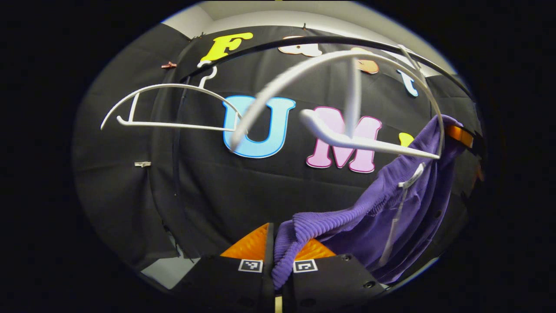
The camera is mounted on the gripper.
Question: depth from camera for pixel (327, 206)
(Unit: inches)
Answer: 21.2 in

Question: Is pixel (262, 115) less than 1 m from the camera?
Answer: yes

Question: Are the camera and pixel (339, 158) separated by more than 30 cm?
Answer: yes

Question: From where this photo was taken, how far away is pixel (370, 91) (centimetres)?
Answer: 49.3 cm

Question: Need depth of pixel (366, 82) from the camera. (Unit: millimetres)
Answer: 490 mm

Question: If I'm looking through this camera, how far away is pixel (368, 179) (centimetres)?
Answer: 51.4 cm

